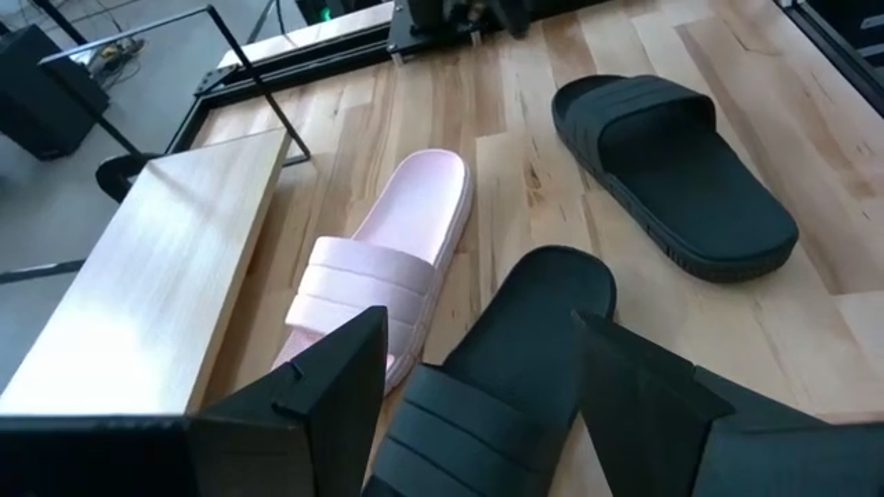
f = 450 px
Question: For the TCP to reach the black slide at pixel 633,122, what translation is needed in the TCP frame? Use centimetres.
Answer: 13.8 cm right, 3.2 cm up, 27.1 cm forward

